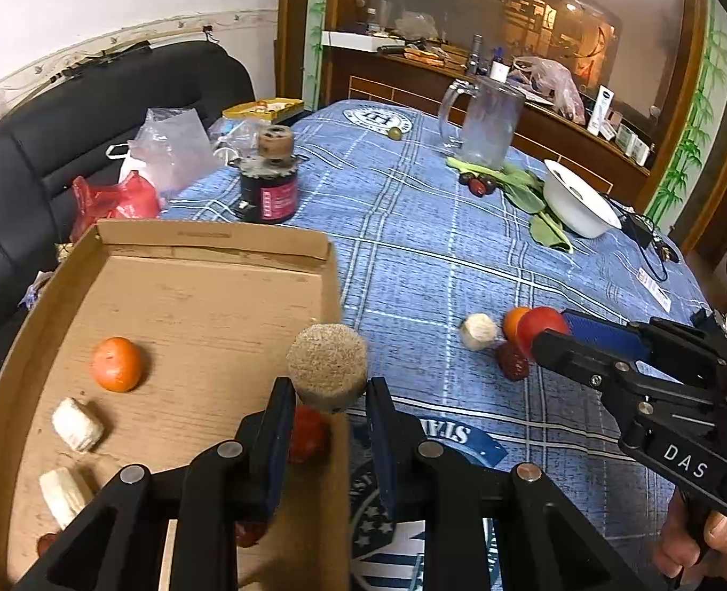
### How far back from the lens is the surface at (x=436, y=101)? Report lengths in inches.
about 35.7 in

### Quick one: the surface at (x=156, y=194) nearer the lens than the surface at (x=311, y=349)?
no

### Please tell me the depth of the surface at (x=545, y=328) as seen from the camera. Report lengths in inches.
about 5.8 in

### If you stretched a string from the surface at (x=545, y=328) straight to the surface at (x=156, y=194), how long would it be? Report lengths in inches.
about 29.0 in

